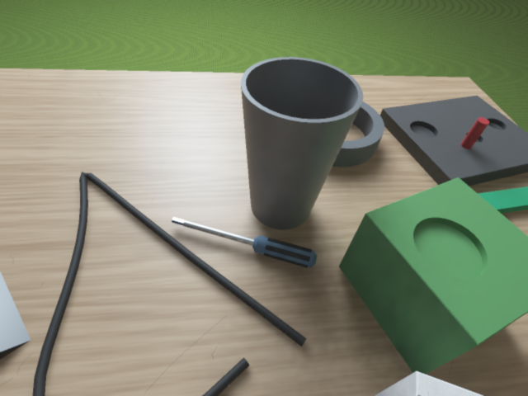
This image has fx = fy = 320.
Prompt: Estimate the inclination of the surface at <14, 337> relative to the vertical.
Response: roughly 62°

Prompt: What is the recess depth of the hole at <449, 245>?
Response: roughly 0.5 centimetres

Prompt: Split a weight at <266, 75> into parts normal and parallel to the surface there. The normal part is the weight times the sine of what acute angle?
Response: roughly 6°

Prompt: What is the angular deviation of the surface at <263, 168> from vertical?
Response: roughly 6°

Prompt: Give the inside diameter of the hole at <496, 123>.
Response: roughly 2.2 centimetres

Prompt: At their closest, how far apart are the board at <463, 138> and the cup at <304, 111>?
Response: roughly 13.2 centimetres

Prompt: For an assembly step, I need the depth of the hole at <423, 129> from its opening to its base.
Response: roughly 0.6 centimetres

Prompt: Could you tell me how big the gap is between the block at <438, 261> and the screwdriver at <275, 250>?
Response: roughly 1.8 centimetres

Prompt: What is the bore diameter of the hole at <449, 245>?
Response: roughly 4.1 centimetres

